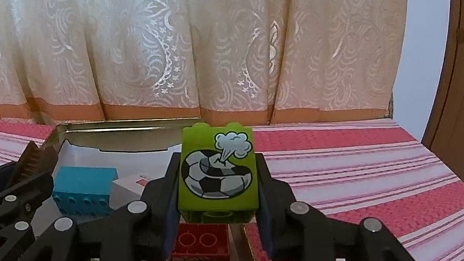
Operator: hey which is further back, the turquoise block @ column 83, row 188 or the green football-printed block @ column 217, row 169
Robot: the turquoise block
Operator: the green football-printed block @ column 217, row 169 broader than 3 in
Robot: no
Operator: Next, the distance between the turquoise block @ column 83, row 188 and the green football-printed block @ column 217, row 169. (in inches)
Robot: 6.6 in
